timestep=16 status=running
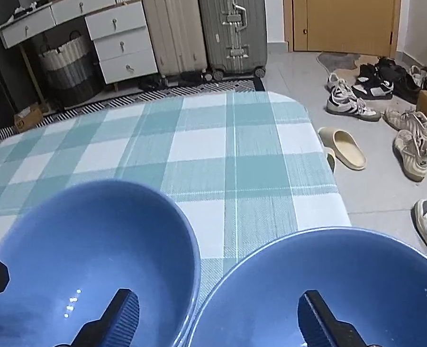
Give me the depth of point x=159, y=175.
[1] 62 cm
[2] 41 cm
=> [2]
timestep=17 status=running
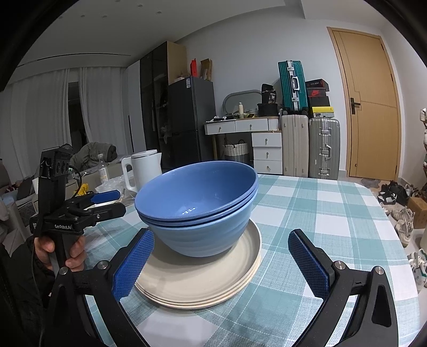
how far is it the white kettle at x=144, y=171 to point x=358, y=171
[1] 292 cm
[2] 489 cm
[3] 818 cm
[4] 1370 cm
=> [1]
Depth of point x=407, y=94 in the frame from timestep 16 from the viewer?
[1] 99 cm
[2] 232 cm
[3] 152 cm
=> [3]
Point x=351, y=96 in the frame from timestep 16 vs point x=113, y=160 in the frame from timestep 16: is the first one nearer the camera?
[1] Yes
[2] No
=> [2]
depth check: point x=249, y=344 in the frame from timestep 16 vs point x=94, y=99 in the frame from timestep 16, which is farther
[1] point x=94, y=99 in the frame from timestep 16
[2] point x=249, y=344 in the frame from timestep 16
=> [1]
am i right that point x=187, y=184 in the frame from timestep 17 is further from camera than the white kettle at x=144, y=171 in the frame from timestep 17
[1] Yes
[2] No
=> [2]
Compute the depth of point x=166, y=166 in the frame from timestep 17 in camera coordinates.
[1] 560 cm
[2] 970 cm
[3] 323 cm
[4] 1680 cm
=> [3]
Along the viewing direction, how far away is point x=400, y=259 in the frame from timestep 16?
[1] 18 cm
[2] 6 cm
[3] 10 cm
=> [1]
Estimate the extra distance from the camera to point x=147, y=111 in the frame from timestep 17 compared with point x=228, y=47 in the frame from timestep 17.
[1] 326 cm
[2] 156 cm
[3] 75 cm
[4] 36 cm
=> [3]
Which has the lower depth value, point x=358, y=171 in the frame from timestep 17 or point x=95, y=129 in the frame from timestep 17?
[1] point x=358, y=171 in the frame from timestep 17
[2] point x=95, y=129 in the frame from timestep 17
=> [1]
